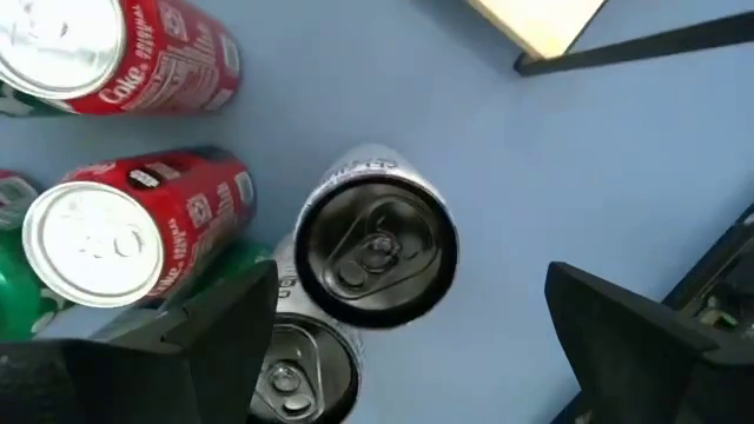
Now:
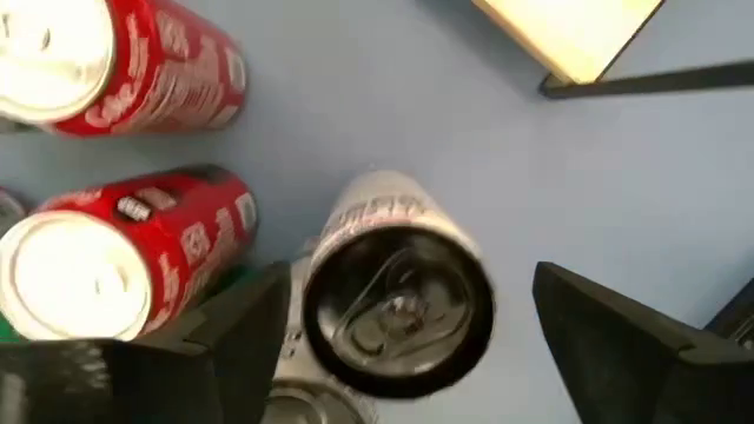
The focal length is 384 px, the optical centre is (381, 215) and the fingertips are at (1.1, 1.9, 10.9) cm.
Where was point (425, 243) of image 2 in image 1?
[396, 191]
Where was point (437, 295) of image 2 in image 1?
[409, 236]
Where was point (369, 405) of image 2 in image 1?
[355, 336]
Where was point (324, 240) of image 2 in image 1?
[312, 193]
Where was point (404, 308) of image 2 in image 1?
[381, 248]
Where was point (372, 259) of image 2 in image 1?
[352, 207]
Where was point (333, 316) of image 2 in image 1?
[321, 256]
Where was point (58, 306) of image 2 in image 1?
[81, 265]
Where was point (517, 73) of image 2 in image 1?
[494, 53]
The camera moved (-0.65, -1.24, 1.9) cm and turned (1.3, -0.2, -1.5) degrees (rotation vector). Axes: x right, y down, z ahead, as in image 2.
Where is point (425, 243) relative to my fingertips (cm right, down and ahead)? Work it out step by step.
Match in image 1: (396, 191)
Lens distortion: small
Without the rotation = (396, 191) rotated by (-1.3, 0.2, 1.5) degrees = (398, 200)
Disparity in y = 200 - 243 = -43 px
Pixels from centre = 200 - 215 = -15 px
Depth = (focal length × move down - pixels from centre × move ahead) / disparity = (384 × (-1.24) - (-15) × 1.9) / (-43) = (-476.16 - (-28.5)) / (-43) = -447.66 / (-43) = 10.4 cm
Right of the camera = (x - centre x) × depth / focal length = (425 - 381) × 10.4 / 384 = 1.2 cm
Down from the camera = (y - centre y) × depth / focal length = (243 - 215) × 10.4 / 384 = 0.8 cm
From the fingertips = (right, down, depth) - fingertips = (1.2, 0.8, 10.4) - (1.1, 1.9, 10.9) = (0.1, -1.1, -0.5) cm
Between the fingers? maybe
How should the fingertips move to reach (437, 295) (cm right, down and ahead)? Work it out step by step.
Match in image 1: (409, 236)
Lens distortion: small
Without the rotation = (409, 236) rotated by (-1.3, 0.2, 1.5) degrees = (410, 246)
Disparity in y = 246 - 295 = -49 px
Pixels from centre = 246 - 215 = 31 px
Depth = (focal length × move down - pixels from centre × move ahead) / disparity = (384 × (-1.24) - 31 × 1.9) / (-49) = (-476.16 - 58.9) / (-49) = -535.06 / (-49) = 10.9 cm
Right of the camera = (x - centre x) × depth / focal length = (437 - 381) × 10.9 / 384 = 1.6 cm
Down from the camera = (y - centre y) × depth / focal length = (295 - 215) × 10.9 / 384 = 2.3 cm
From the fingertips = (right, down, depth) - fingertips = (1.6, 2.3, 10.9) - (1.1, 1.9, 10.9) = (0.5, 0.4, 0.0) cm
Between the fingers? yes
